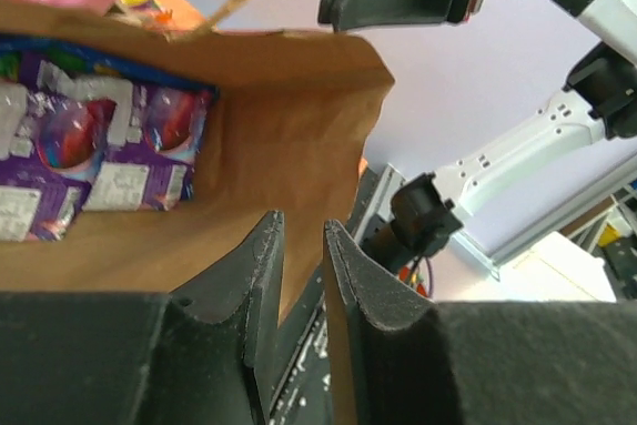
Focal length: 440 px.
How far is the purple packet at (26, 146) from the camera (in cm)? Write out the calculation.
Actual size ~ 12.0 cm
Opposite edges: (23, 240), (28, 90)
Size in pixels = sqrt((28 - 23)**2 + (240 - 90)**2) = 150 px
Distance from the camera = focal length * actual size / size in pixels = 440 * 12.0 / 150 = 35.2 cm
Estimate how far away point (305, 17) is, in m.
0.836
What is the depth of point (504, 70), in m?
0.754
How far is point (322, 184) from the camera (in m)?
0.365
